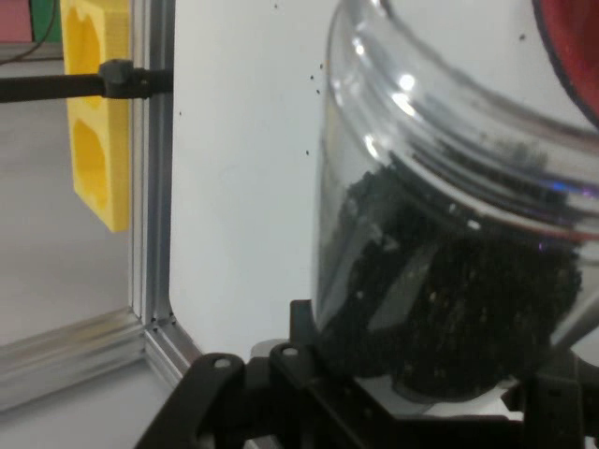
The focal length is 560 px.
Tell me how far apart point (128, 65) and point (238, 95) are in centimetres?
14.6

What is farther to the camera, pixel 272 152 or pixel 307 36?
pixel 272 152

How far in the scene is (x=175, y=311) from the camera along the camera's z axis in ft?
2.049

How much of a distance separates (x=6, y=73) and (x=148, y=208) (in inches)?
49.60

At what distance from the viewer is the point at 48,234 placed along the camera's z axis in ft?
3.344

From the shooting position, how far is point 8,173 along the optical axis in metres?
1.178

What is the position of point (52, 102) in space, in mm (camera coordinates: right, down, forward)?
(-647, -319, 1496)

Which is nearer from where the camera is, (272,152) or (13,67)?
(272,152)

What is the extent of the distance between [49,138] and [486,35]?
4.108ft

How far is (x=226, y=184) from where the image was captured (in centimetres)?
49.4

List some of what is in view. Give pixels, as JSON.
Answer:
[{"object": "black linkage", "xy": [282, 394]}]

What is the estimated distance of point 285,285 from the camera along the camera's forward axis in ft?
1.510

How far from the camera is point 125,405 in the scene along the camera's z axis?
0.741 m

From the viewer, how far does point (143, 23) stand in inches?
24.80

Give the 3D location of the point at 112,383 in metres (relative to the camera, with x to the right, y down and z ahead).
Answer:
(-0.253, 0.215, 0.771)

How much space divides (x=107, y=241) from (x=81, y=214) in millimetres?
104

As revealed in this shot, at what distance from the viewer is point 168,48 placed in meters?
0.641

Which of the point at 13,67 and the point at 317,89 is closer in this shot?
the point at 317,89
